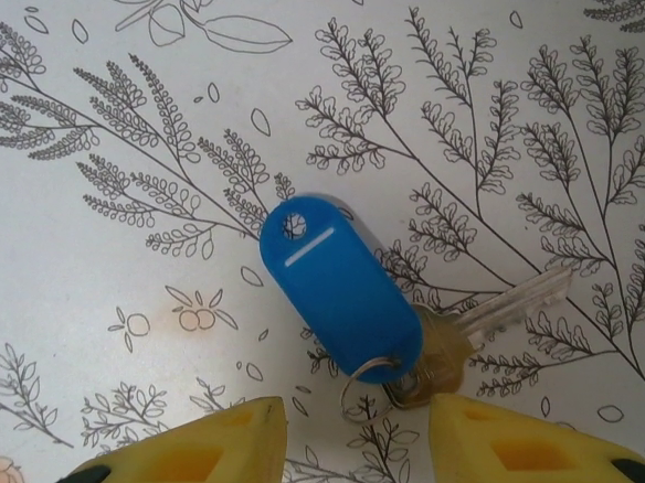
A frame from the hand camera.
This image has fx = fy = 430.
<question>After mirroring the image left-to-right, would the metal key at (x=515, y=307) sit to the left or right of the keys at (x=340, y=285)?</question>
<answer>left</answer>
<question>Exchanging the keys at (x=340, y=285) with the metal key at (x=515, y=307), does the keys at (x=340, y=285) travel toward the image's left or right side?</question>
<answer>right</answer>
